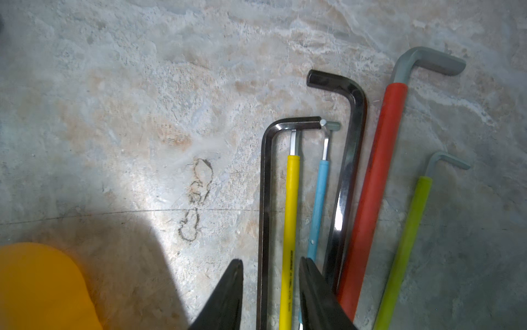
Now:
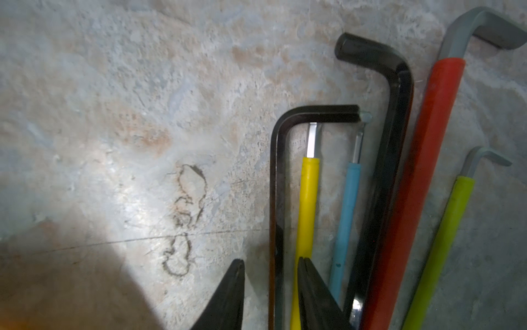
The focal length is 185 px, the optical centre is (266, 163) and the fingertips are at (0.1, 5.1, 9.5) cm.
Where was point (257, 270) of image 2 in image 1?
[246, 242]
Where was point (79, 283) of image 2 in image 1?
[123, 238]
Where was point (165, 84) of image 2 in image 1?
[190, 105]
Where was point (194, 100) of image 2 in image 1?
[208, 115]
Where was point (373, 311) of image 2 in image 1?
[343, 287]
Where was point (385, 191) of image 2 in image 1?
[349, 184]
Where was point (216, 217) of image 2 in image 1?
[218, 197]
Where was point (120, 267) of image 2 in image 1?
[150, 230]
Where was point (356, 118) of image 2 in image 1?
[321, 127]
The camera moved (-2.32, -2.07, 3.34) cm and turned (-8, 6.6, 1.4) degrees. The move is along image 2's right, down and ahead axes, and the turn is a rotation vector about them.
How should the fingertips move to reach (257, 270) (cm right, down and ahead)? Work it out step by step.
Match in image 1: (246, 242)
Lens distortion: small
Corrected for the turn = (246, 242) rotated by (8, -6.6, -1.4) degrees = (227, 215)
Disparity in y = 215 - 270 = -55 px
Pixels from centre = 215 - 163 = 52 px
Depth = (focal length × move down - pixels from centre × move ahead) / disparity = (185 × (-2.07) - 52 × 3.34) / (-55) = (-382.95 - 173.68) / (-55) = -556.63 / (-55) = 10.1 cm
Right of the camera ≈ -0.5 cm
Down from the camera ≈ 5.4 cm
Offset = (right, down, depth) - fingertips = (-0.5, 5.4, 10.1) - (0.1, 5.1, 9.5) = (-0.6, 0.3, 0.6) cm
Would the fingertips close on that exact spot? yes
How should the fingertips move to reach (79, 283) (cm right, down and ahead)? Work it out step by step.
Match in image 1: (123, 238)
Lens distortion: small
Corrected for the turn = (123, 238) rotated by (8, -6.6, -1.4) degrees = (96, 219)
Disparity in y = 219 - 283 = -64 px
Pixels from centre = 219 - 163 = 56 px
Depth = (focal length × move down - pixels from centre × move ahead) / disparity = (185 × (-2.07) - 56 × 3.34) / (-64) = (-382.95 - 187.04) / (-64) = -569.99 / (-64) = 8.9 cm
Right of the camera ≈ -9.0 cm
Down from the camera ≈ 5.4 cm
Offset = (right, down, depth) - fingertips = (-9.0, 5.4, 8.9) - (0.1, 5.1, 9.5) = (-9.1, 0.3, -0.6) cm
Would the fingertips close on that exact spot? no
